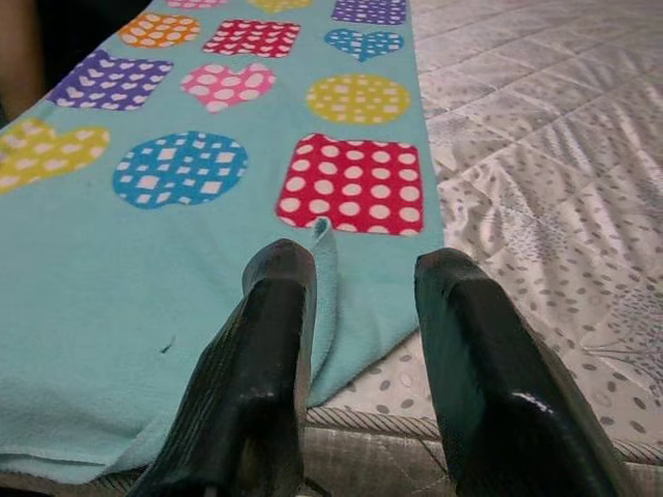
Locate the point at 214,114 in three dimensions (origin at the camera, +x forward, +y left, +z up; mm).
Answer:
(507, 141, 154)

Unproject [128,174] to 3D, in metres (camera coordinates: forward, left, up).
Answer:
(0.421, 0.203, 0.069)

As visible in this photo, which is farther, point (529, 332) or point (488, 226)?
point (488, 226)

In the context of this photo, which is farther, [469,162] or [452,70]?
[452,70]

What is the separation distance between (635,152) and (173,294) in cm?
50.6

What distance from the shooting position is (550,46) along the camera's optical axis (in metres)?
0.689

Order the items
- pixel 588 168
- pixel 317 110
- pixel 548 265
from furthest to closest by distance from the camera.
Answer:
pixel 317 110, pixel 588 168, pixel 548 265

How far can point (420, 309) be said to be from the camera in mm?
101

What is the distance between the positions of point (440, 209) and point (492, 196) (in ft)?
0.198

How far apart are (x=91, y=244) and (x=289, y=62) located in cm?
39.5

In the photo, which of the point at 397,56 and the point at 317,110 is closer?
the point at 317,110

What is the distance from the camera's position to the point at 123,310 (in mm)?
306

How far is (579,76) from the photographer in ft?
2.005

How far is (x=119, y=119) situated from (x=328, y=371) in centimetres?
40.0

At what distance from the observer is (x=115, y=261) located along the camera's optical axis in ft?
1.114

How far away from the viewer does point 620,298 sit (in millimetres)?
334

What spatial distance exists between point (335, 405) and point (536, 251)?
228mm

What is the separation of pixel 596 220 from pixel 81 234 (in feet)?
1.527

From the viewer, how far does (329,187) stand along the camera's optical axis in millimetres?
418

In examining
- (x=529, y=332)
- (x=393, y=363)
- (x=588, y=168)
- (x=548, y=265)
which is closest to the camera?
(x=529, y=332)

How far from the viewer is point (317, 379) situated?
0.888 ft

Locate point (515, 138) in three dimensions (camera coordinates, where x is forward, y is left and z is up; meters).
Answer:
(0.494, -0.213, 0.123)

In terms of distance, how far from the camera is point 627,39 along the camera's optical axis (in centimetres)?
71.6
